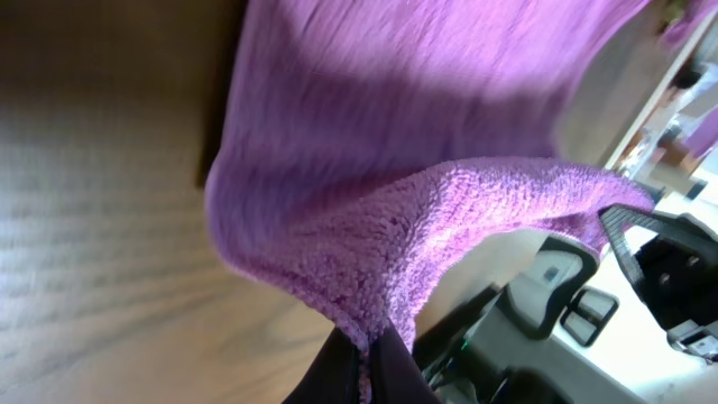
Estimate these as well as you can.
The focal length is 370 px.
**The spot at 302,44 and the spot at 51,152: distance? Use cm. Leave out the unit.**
6.5

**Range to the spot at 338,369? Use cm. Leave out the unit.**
6.4

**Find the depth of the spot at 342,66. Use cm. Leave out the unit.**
11.6

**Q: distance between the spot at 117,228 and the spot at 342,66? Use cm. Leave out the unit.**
7.9

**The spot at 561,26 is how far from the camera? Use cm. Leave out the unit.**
21.6

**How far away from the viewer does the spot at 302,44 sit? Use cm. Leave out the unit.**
10.2

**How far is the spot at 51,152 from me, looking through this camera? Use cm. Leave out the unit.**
7.4

